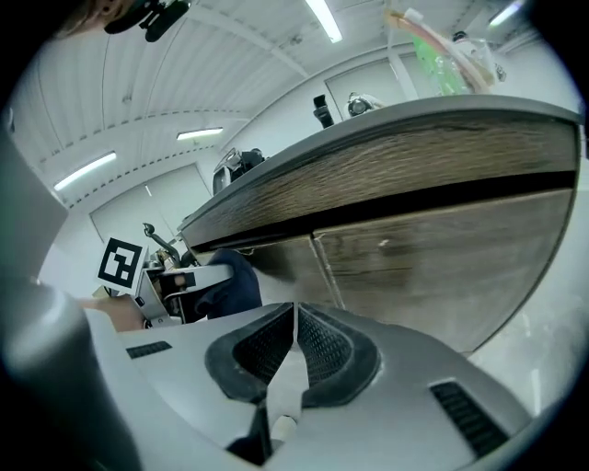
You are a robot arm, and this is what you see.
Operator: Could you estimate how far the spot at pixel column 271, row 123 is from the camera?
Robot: 3.15 meters
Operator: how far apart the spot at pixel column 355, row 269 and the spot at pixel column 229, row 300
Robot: 0.19 meters
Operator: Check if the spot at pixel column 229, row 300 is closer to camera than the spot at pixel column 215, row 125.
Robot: yes
